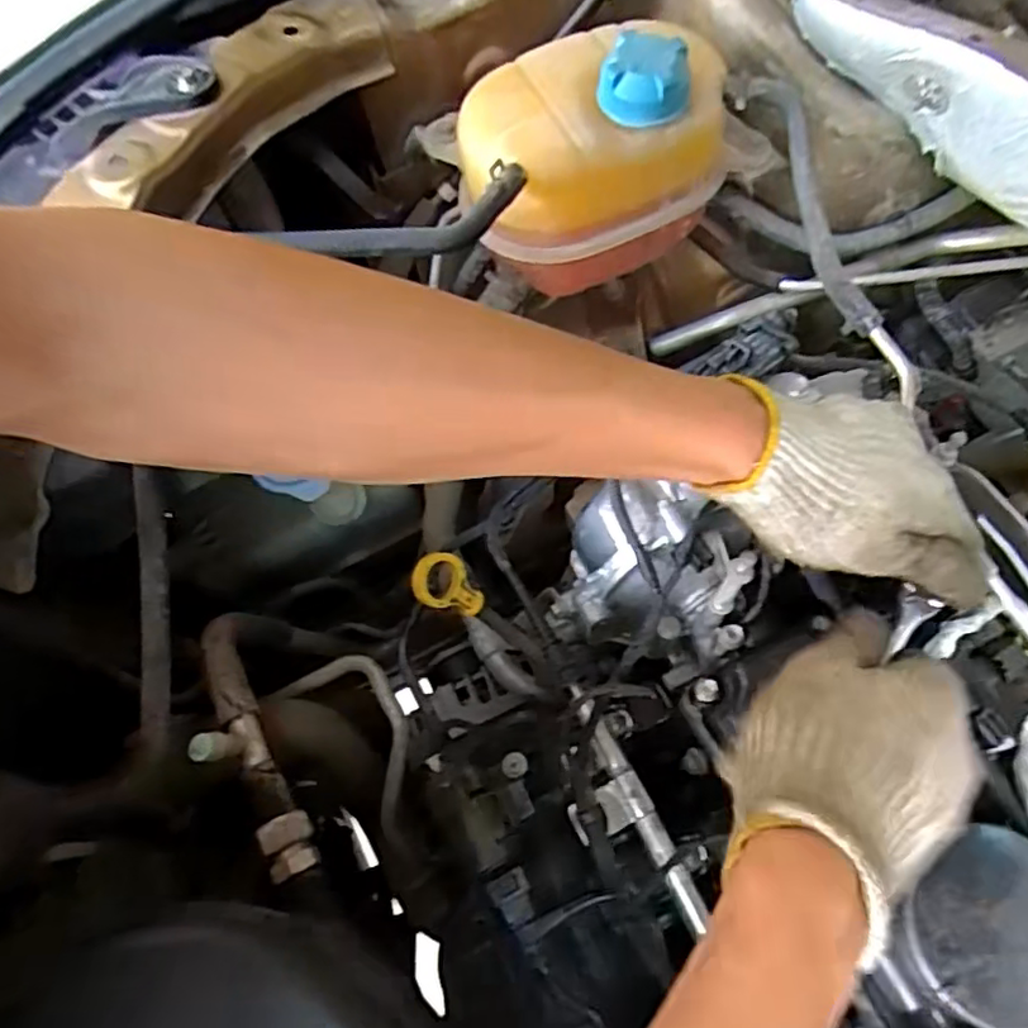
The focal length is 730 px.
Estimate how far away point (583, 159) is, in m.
0.410
